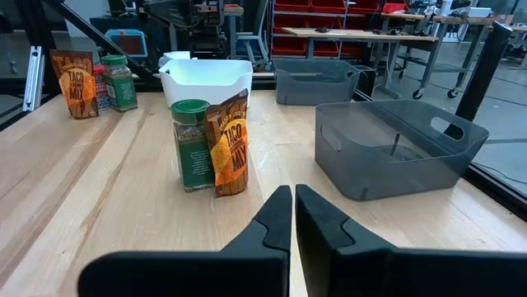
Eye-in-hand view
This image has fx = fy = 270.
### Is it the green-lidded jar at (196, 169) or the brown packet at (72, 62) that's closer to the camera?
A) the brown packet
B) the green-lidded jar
B

